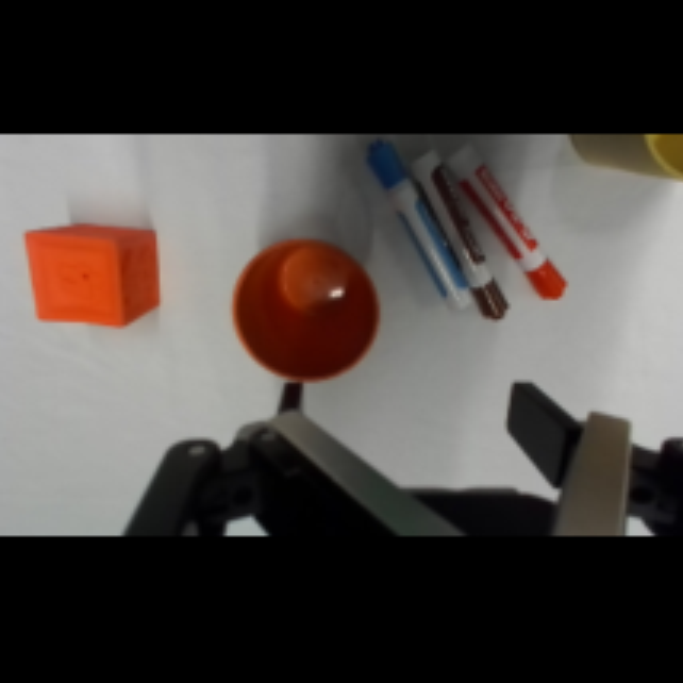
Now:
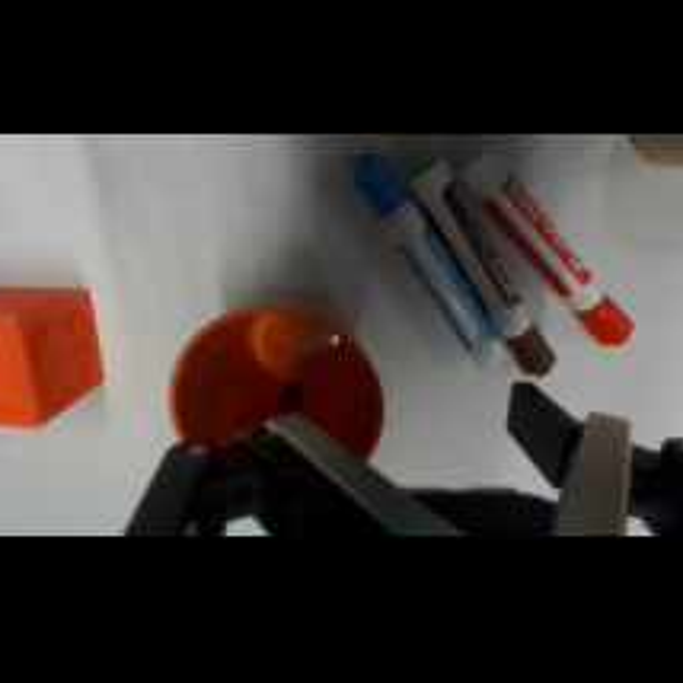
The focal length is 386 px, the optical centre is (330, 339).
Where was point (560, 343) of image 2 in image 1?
[512, 295]
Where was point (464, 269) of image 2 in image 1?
[444, 232]
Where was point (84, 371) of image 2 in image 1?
[148, 294]
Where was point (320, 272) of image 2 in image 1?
[336, 229]
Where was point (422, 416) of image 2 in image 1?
[406, 348]
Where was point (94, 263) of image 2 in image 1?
[161, 209]
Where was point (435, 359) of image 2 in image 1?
[418, 303]
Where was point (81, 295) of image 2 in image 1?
[150, 234]
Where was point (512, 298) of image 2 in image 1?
[478, 257]
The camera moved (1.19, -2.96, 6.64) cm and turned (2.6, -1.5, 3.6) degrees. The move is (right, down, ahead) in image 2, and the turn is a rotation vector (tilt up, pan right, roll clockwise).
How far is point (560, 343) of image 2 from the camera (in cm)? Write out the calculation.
Match in image 1: (512, 295)
Lens distortion: small
Without the rotation = (512, 295) rotated by (-2.6, 1.5, -3.6) degrees = (521, 300)
Disparity in y = 300 - 343 = -43 px
Pixels from centre = 300 - 339 = -39 px
Depth = (focal length · move down - pixels from centre · move ahead) / disparity = (386 · (-2.96) - (-39) · 6.64) / (-43) = (-1142.56 - (-258.96)) / (-43) = -883.6 / (-43) = 20.5 cm
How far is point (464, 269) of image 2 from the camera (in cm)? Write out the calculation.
Match in image 1: (444, 232)
Lens distortion: small
Without the rotation = (444, 232) rotated by (-2.6, 1.5, -3.6) degrees = (447, 243)
Disparity in y = 243 - 269 = -26 px
Pixels from centre = 243 - 339 = -96 px
Depth = (focal length · move down - pixels from centre · move ahead) / disparity = (386 · (-2.96) - (-96) · 6.64) / (-26) = (-1142.56 - (-637.44)) / (-26) = -505.12 / (-26) = 19.4 cm
